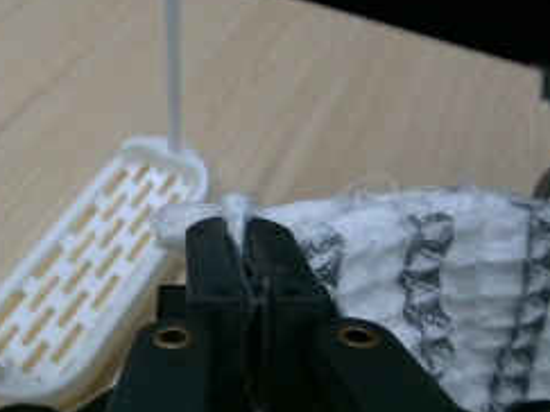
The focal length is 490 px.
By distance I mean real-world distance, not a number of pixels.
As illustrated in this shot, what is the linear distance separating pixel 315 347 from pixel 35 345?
0.614ft

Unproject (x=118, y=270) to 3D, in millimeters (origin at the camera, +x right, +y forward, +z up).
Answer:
(-81, 244, -33)

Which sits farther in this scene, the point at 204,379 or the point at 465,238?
the point at 465,238

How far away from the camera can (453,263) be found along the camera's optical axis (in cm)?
12.9

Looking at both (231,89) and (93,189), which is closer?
(93,189)

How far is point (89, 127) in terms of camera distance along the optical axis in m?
0.322

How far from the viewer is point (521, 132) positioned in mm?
386

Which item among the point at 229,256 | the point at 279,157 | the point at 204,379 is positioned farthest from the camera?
the point at 279,157

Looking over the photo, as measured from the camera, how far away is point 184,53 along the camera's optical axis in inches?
15.35

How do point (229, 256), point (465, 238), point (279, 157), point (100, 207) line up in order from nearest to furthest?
point (229, 256)
point (465, 238)
point (100, 207)
point (279, 157)

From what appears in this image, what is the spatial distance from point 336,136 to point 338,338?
292 millimetres

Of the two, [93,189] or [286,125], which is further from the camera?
[286,125]

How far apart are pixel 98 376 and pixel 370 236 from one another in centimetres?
15.8

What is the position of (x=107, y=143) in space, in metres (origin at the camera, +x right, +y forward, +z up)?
(-0.112, 0.316, 0.042)

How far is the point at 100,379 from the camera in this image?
0.719 ft

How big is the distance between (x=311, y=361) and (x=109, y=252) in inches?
7.73

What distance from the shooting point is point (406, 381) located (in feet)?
0.207

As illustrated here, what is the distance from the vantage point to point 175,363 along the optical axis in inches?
2.47

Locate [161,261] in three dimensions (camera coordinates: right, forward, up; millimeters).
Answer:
(-57, 242, -28)

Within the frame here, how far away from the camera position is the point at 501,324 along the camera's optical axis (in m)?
0.139

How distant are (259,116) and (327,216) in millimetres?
240

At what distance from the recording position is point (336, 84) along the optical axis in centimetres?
39.0

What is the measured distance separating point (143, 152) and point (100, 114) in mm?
70
